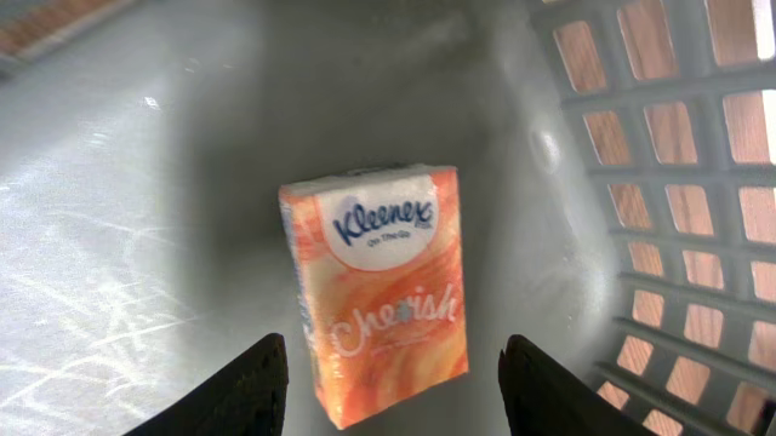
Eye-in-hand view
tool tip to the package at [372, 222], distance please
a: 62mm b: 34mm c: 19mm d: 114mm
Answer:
b
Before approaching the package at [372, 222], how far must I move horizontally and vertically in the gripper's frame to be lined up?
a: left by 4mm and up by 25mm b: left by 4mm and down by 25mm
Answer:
a
